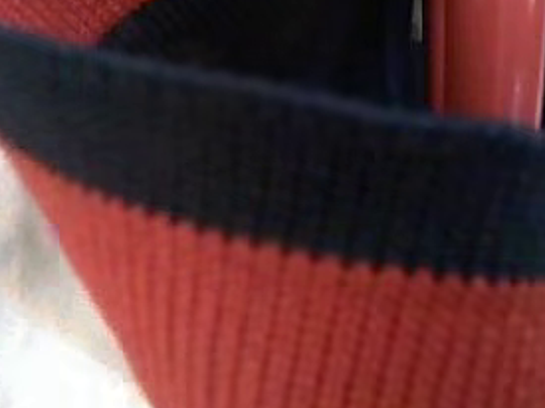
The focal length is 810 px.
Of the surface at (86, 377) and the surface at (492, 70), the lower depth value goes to the surface at (492, 70).
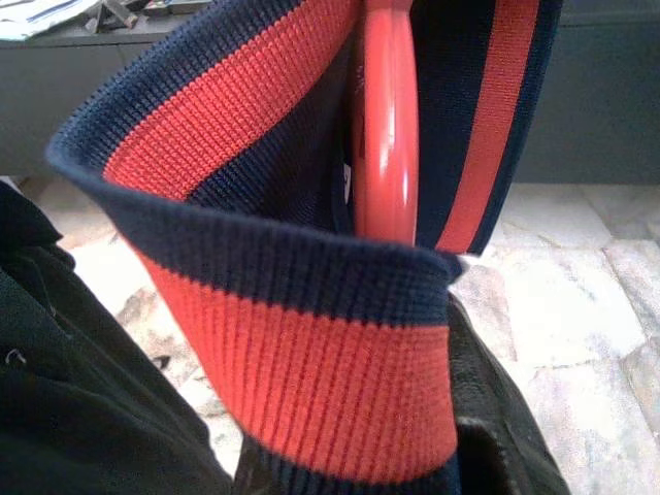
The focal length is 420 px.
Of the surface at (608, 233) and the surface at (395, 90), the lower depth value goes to the surface at (395, 90).
